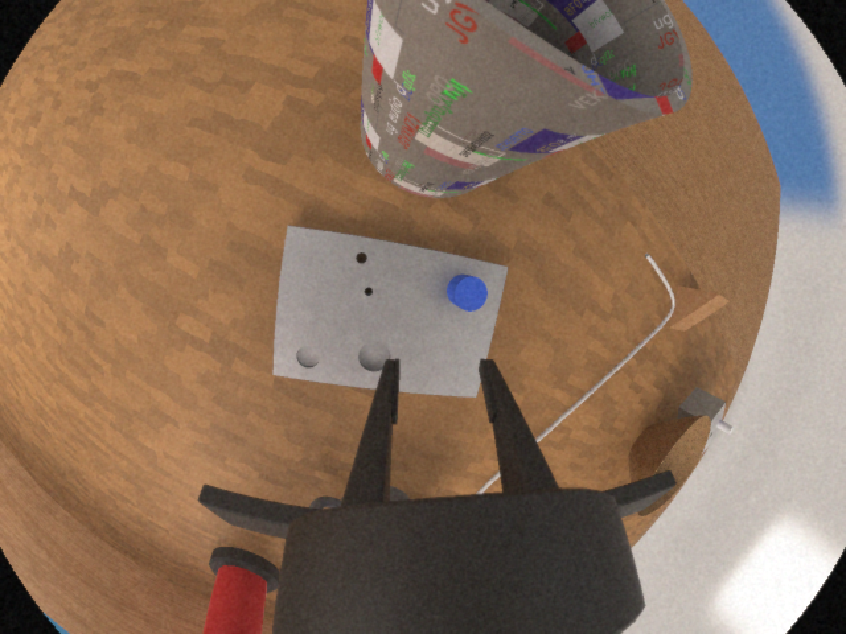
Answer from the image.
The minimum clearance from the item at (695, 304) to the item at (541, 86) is 269 mm.
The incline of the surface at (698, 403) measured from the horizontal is 90 degrees.
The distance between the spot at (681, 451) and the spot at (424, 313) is 437 mm.
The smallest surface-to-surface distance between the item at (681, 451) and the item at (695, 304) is 110 mm.
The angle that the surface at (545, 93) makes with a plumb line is 0 degrees.
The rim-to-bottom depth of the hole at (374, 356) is 5 mm.
